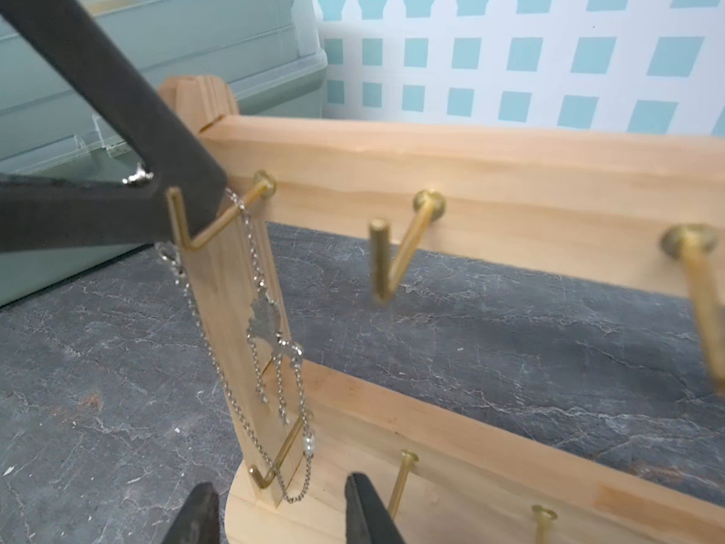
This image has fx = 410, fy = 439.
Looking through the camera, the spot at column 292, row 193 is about 100 millimetres away.
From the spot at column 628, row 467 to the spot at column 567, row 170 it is 212 millimetres.
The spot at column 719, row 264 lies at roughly 79 millimetres from the camera.
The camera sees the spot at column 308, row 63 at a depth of 424 millimetres.
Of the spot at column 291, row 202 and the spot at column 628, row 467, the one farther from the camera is the spot at column 628, row 467.
